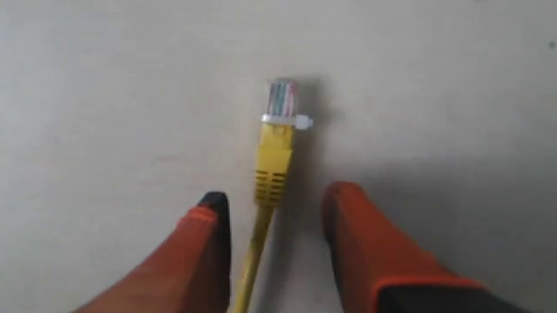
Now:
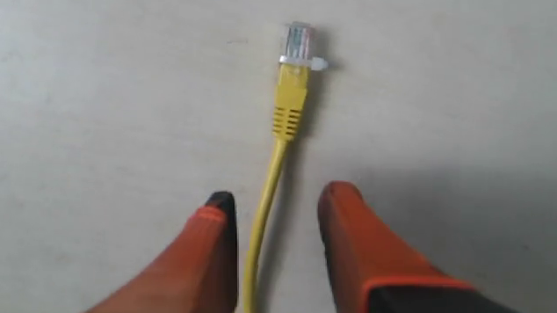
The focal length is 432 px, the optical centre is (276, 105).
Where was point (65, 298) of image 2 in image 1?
out of view
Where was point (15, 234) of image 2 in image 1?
out of view
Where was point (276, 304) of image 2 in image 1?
out of view
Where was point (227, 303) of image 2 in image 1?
on the gripper
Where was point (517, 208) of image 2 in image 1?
[488, 283]
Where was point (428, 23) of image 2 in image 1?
[355, 107]
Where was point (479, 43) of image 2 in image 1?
[411, 118]
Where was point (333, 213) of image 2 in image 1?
on the gripper
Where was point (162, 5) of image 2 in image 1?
[73, 135]
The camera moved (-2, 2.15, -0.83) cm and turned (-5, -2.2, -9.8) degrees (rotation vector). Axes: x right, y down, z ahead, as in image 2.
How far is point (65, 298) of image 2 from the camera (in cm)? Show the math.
In image 1: out of view, so can't triangulate
Depth ≈ 16.4 cm
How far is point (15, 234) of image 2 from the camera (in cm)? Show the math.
In image 1: out of view, so can't triangulate
Depth ≈ 16.2 cm
